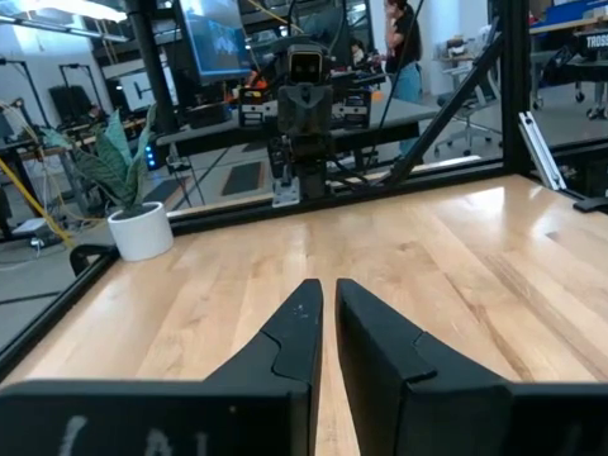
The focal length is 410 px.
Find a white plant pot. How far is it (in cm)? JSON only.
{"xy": [142, 233], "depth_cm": 69.4}
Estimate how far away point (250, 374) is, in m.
0.060
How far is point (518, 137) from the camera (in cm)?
71.3
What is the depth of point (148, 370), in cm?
40.8
